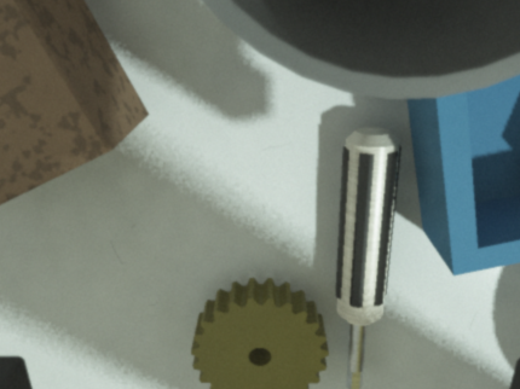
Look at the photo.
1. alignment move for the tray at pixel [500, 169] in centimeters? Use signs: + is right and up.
[8, 2]
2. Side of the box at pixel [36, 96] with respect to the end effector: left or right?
left
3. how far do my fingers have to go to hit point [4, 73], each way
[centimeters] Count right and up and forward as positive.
[-6, 5, 4]
